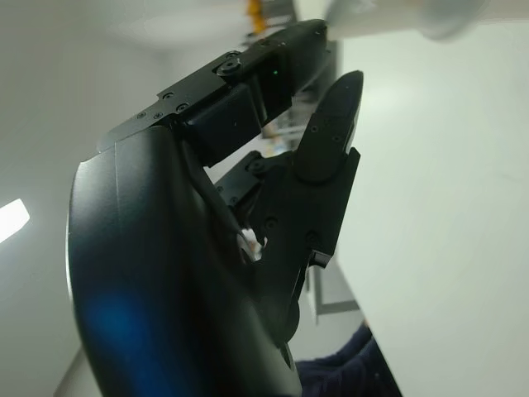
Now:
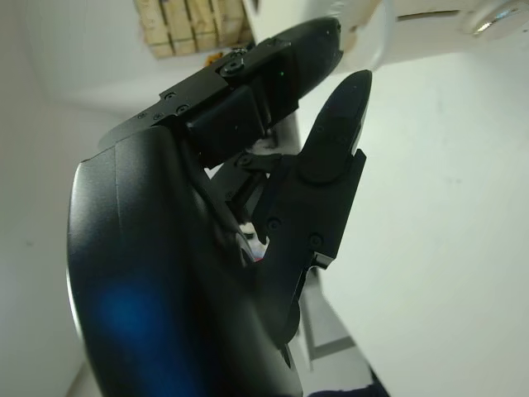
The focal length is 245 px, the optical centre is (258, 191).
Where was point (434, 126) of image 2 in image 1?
[499, 112]
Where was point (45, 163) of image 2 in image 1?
[82, 103]
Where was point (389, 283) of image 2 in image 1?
[406, 272]
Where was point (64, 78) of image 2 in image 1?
[99, 15]
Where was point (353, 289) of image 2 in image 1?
[366, 268]
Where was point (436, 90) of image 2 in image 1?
[512, 66]
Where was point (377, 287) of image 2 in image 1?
[391, 273]
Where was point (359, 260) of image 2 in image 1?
[377, 242]
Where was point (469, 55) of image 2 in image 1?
out of view
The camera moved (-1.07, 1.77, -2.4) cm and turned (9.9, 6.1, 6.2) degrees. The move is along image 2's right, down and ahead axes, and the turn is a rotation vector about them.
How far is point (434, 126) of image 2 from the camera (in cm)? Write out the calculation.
Match in image 1: (499, 112)
Lens distortion: too large to triangulate
Depth ≈ 24.7 cm
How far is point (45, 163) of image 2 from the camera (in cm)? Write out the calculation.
Match in image 1: (82, 103)
Lens distortion: small
Without the rotation = (82, 103) rotated by (-9.9, -6.1, -6.2) degrees = (41, 164)
Disparity in x = 41 - 45 = -4 px, too small to triangulate
Depth ≈ 241.2 cm
